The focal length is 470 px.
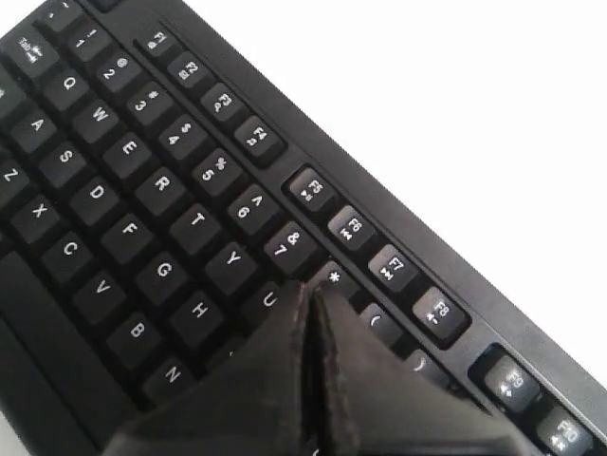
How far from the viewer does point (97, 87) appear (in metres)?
0.182

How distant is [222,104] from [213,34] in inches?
1.26

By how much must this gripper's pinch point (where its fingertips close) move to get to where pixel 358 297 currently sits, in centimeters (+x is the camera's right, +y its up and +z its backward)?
(1.7, 0.5, -3.2)

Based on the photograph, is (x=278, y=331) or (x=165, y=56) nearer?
(x=278, y=331)

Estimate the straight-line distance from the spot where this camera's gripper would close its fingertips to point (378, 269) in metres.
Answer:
0.043

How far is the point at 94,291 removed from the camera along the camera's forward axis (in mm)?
159

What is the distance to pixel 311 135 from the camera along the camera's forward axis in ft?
0.560

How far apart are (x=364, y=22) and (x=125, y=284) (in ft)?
0.483

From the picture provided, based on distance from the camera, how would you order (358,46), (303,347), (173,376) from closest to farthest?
(303,347)
(173,376)
(358,46)

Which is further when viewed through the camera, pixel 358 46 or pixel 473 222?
pixel 358 46

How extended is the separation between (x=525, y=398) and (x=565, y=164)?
0.310ft

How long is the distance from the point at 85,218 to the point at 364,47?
132 millimetres

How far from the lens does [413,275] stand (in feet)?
0.499

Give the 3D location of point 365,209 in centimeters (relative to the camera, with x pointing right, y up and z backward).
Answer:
(2.2, 0.0, -16.1)

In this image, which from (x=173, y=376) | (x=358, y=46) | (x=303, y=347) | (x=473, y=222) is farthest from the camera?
(x=358, y=46)

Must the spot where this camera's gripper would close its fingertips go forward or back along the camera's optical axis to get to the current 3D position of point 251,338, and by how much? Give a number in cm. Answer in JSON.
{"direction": "back", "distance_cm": 3.4}

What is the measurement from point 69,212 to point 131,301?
0.134 feet

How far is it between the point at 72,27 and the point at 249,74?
75 millimetres

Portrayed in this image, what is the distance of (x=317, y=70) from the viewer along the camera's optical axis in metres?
0.202

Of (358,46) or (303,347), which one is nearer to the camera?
(303,347)

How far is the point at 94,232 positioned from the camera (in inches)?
6.51

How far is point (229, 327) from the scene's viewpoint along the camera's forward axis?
153 mm

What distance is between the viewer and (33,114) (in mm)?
179

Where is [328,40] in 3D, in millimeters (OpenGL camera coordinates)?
(11, 74, -206)

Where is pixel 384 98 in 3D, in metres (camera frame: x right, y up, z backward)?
(0.034, 0.046, -0.197)

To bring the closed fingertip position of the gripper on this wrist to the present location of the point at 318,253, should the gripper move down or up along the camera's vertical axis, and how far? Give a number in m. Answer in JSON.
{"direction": "up", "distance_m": 0.019}

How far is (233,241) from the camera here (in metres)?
0.160
